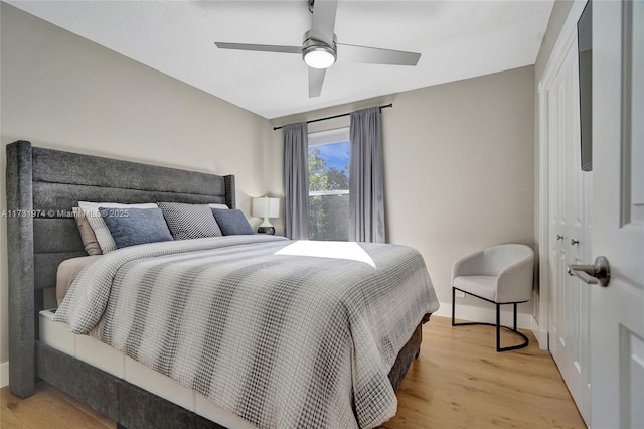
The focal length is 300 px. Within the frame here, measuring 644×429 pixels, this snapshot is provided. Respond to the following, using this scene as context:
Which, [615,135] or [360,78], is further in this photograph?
[360,78]

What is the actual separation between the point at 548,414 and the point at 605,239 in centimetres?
155

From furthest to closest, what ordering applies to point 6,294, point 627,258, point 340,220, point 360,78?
point 340,220 → point 360,78 → point 6,294 → point 627,258

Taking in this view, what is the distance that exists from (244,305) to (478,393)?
1631mm

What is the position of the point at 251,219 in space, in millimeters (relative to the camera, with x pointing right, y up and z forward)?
(-996, -64, 4266)

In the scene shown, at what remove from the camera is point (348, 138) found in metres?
4.08

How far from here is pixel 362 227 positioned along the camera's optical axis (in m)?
3.75

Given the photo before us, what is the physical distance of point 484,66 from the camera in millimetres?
2980

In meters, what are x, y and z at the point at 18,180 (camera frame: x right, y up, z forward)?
(-1.91, 0.21, 1.91)

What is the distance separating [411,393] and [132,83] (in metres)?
3.40

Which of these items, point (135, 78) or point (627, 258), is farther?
point (135, 78)

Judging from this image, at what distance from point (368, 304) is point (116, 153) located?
2.62 meters

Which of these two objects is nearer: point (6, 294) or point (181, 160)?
point (6, 294)

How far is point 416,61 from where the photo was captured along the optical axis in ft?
7.30

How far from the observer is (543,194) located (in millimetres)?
2471

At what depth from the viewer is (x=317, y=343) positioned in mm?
988

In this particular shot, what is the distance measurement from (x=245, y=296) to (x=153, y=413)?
75 centimetres

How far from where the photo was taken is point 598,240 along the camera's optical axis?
0.73 m

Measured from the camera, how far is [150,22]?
2283 mm

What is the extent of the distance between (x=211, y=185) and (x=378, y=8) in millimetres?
2417

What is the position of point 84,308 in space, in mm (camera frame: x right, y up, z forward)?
(-1238, -489, 1580)

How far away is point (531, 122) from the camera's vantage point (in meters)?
2.93

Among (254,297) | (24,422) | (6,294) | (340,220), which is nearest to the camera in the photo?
(254,297)
